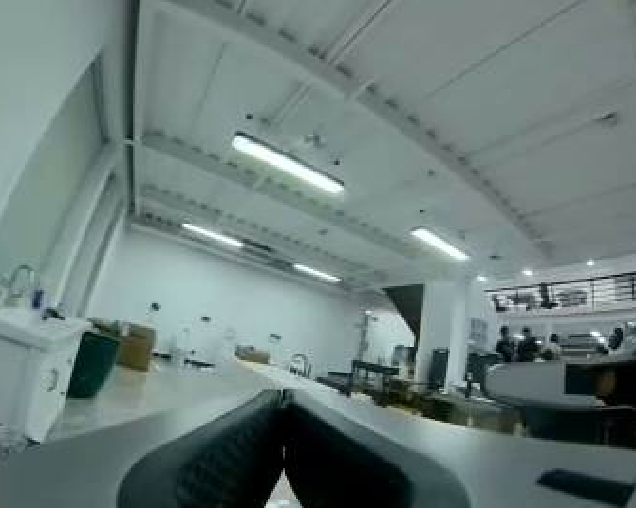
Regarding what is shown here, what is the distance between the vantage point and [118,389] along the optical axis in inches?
104.11

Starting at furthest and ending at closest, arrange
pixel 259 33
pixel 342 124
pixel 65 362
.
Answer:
pixel 342 124, pixel 259 33, pixel 65 362

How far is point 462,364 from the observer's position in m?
4.556

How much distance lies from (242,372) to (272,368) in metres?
0.461

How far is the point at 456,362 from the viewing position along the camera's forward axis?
4562mm

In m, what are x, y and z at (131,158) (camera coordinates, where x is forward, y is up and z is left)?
(3.202, 1.302, 2.455)

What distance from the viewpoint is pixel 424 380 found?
5047mm

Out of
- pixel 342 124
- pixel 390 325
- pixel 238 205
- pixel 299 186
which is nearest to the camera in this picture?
pixel 342 124

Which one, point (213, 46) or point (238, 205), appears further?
point (238, 205)

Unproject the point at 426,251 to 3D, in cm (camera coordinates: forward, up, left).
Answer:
(504.6, 4.9, -194.5)

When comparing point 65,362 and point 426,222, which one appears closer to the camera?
point 65,362

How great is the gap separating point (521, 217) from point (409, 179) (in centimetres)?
165.9

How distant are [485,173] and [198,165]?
3177 millimetres

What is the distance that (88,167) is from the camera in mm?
2334

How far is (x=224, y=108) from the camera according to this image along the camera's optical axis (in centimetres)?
239.7

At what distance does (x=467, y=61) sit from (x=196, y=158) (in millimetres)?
2888

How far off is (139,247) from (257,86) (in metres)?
3.868

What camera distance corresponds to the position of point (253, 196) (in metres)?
3.969

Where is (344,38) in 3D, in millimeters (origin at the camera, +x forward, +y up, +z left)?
(1634, 1425, -215)

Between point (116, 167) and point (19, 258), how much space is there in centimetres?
194.9

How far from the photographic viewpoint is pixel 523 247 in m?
4.050

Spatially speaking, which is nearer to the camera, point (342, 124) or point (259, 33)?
point (259, 33)

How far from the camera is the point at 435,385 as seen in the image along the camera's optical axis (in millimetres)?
4878
